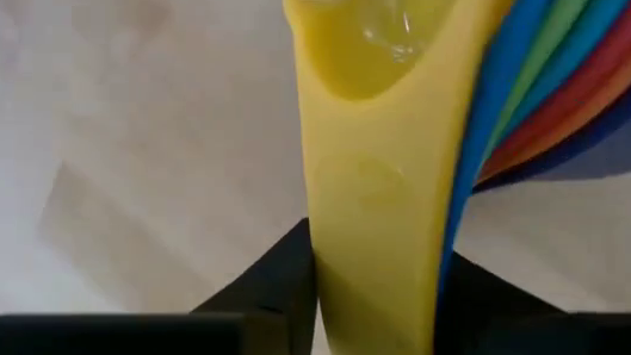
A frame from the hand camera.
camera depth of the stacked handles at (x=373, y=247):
2.9 in
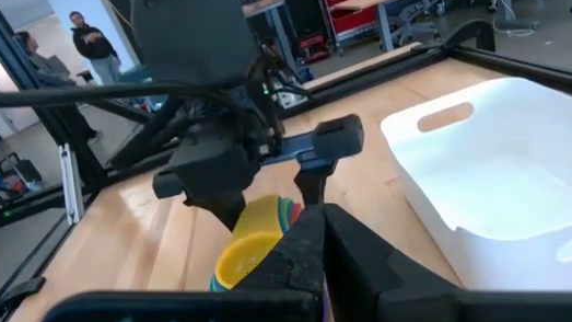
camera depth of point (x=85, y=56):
150.7 in
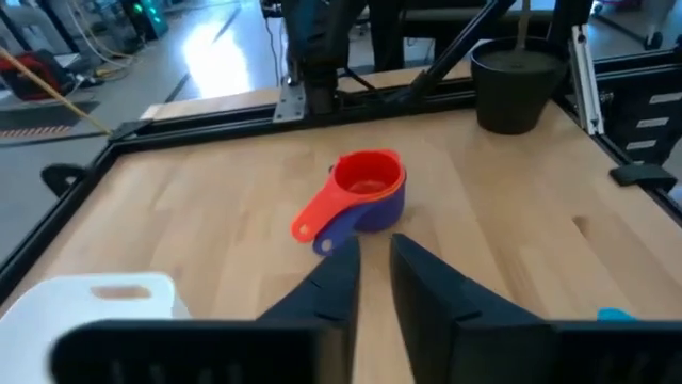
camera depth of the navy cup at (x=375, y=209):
13.8 in
